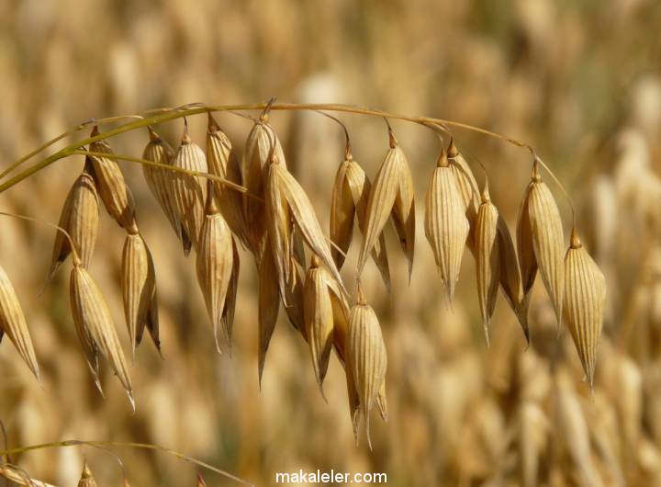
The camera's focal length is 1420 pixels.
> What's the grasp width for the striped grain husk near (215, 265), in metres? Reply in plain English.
The span of the striped grain husk near (215, 265) from edge to edge is 0.006 metres.
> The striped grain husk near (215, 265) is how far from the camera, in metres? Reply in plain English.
The striped grain husk near (215, 265) is at a depth of 0.212 metres.
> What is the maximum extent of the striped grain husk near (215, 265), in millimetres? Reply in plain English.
The object referred to as the striped grain husk near (215, 265) is roughly 25 millimetres long.
